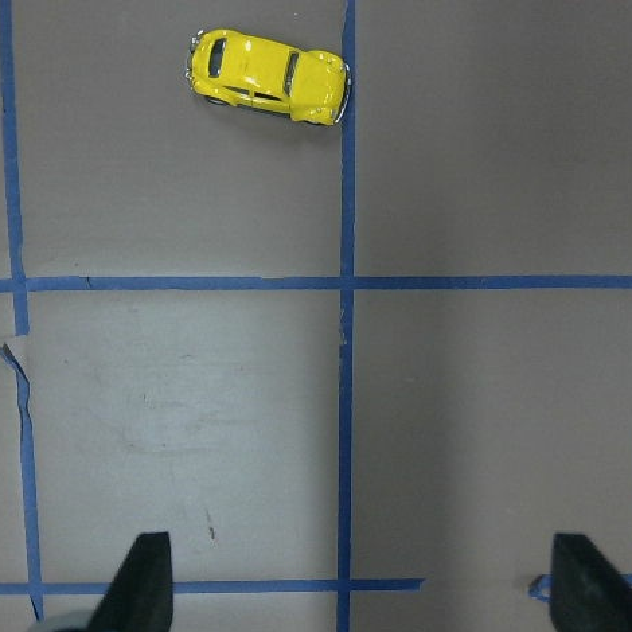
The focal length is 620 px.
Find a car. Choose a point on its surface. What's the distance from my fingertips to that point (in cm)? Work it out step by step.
Where the fingertips would meet: pixel (356, 548), depth ≈ 16.0 cm
Car: pixel (234, 67), depth ≈ 41.8 cm
Forward = object depth − fingertip depth = 41.8 − 16.0 = 25.8 cm
Right of the fingertips ≈ -6.3 cm
Down from the fingertips ≈ -22.9 cm
Total distance = √(forward² + right² + down²) = √(25.8² + (-6.3)² + (-22.9)²) = 35.1 cm
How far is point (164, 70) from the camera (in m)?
0.44
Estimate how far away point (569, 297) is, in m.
0.47
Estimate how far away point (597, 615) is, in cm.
12.2
